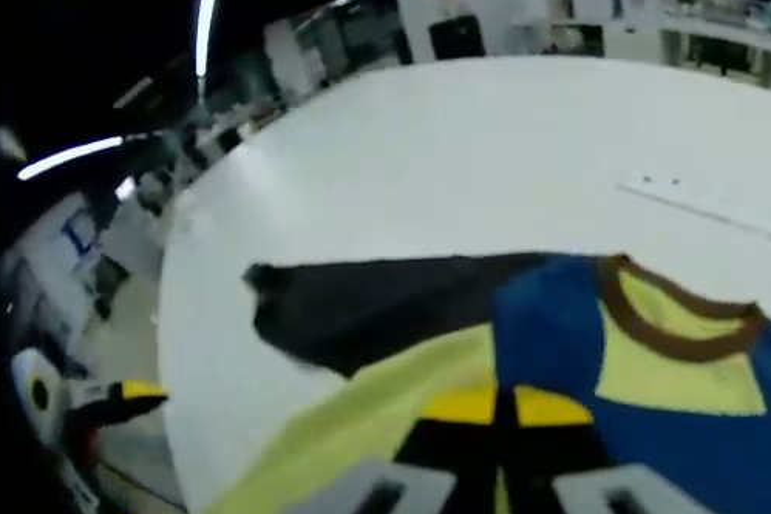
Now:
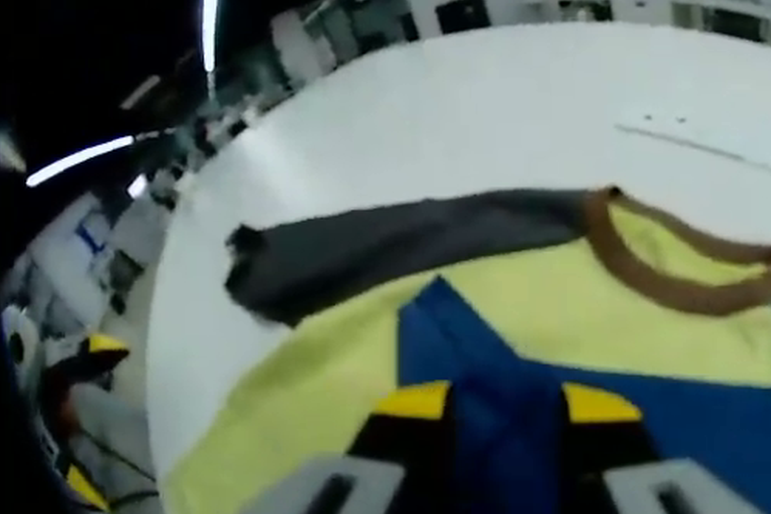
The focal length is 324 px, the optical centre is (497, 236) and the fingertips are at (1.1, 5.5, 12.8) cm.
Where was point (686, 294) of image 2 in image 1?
[678, 345]
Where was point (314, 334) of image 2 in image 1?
[366, 384]
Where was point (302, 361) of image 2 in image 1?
[354, 407]
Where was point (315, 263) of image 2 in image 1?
[351, 311]
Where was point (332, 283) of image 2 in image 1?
[373, 333]
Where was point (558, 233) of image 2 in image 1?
[576, 294]
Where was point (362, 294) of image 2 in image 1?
[407, 347]
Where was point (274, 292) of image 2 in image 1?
[309, 337]
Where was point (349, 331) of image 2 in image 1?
[399, 380]
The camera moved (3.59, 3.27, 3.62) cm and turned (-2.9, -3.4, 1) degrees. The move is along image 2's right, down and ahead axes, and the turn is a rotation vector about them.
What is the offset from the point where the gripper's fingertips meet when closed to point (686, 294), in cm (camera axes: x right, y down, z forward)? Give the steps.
Match in image 1: (678, 345)
Lens distortion: too large to triangulate
Depth ≈ 14.4 cm
Right of the camera ≈ 9.7 cm
Down from the camera ≈ 2.9 cm
From the fingertips = (right, down, depth) - fingertips = (9.7, 2.9, 14.4) - (1.1, 5.5, 12.8) = (8.6, -2.6, 1.6) cm
Would the fingertips close on that exact spot? no
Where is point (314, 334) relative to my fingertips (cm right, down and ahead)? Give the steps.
Match in image 1: (366, 384)
Lens distortion: too large to triangulate
Depth ≈ 17.4 cm
Right of the camera ≈ -11.5 cm
Down from the camera ≈ 6.1 cm
From the fingertips = (right, down, depth) - fingertips = (-11.5, 6.1, 17.4) - (1.1, 5.5, 12.8) = (-12.6, 0.6, 4.6) cm
Would the fingertips close on that exact spot? no
